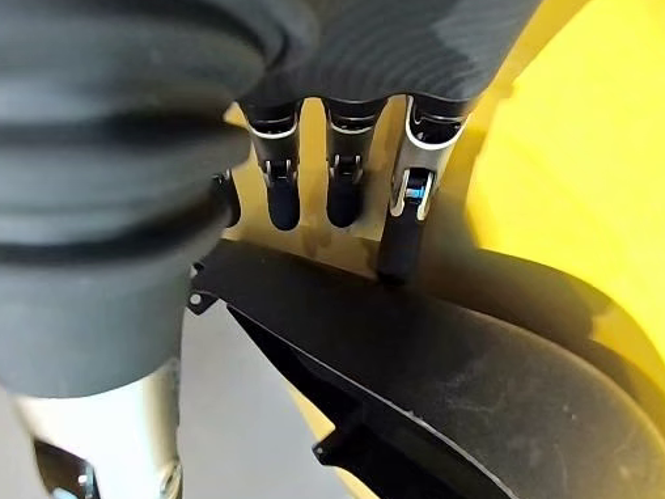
Looking at this photo, what's the depth of the point at (643, 109)? Answer in a sentence. It's 9.9 centimeters away.
quick check: the point at (354, 257) or the point at (481, 303) closer to cam? Answer in a sentence. The nearer one is the point at (481, 303).
Checking: how far is the point at (500, 480) from my camera right now? Tell me briefly. 9.9 centimeters from the camera.
Please report the distance between the lens and the point at (491, 100). Tell me briefly. Maybe 12.3 centimeters.
Estimate how far the point at (500, 480) lies from the point at (481, 303) in the physical scene. Answer in a sentence. That's roughly 7.7 centimeters.
In this picture, how far from the camera is the point at (549, 405)? Tell me briefly. About 11.3 centimeters from the camera.
What's the range from the camera to the point at (537, 497)? Answer in a sentence. The camera is 9.9 centimeters from the point at (537, 497).
